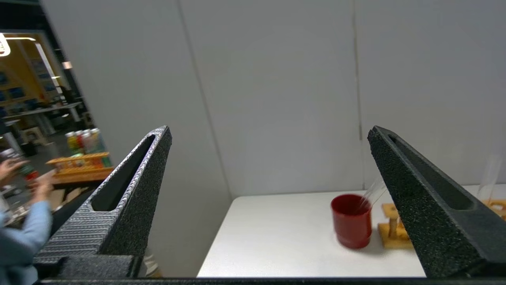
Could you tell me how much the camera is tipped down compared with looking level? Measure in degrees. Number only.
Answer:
21
